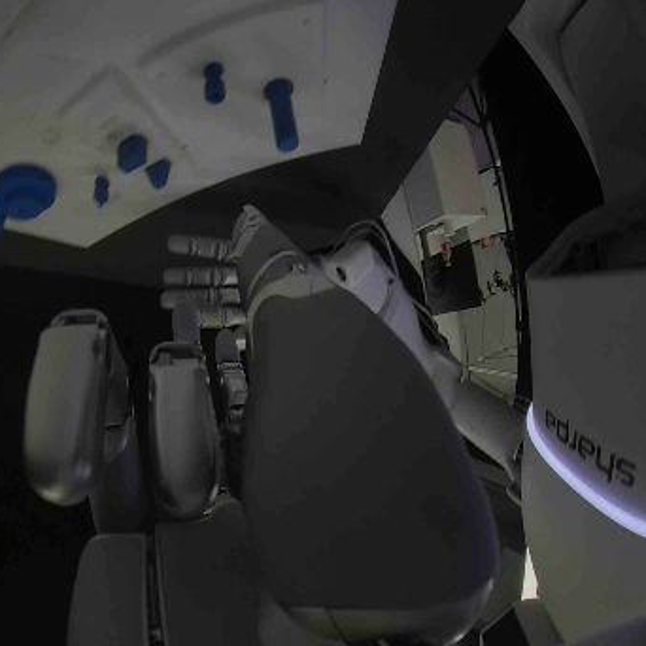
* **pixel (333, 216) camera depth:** 49.5 cm
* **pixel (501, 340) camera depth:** 305.3 cm
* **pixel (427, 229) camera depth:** 157.2 cm
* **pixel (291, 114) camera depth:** 15.5 cm
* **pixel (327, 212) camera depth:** 46.8 cm
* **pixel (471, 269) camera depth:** 159.3 cm
